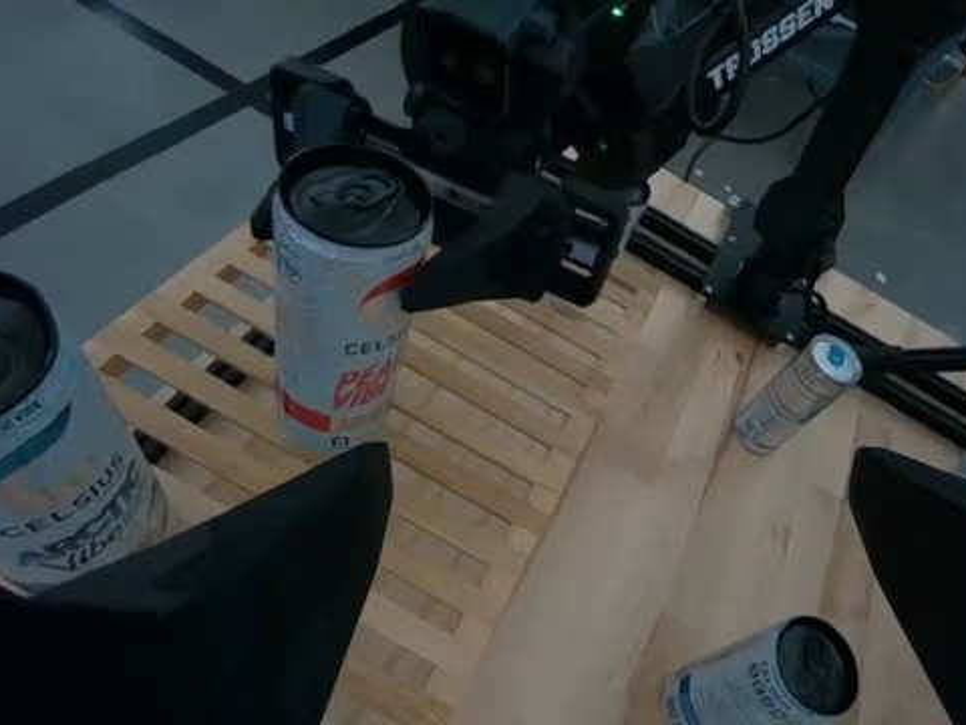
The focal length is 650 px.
Work out how far the silver can at [814, 379] is from the camera's viewpoint. Round it. 23 inches.
Roughly how long would you say the silver can at [814, 379] is? Round it. 6 inches.
I'm curious how wide the silver can at [814, 379] is. Round it. 2 inches.
